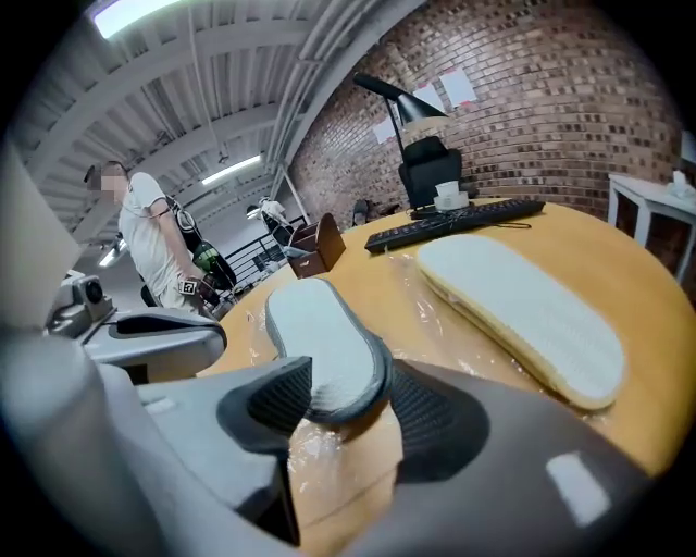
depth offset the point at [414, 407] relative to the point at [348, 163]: -2.105m
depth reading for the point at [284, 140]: 2.705m
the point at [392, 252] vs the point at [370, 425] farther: the point at [392, 252]
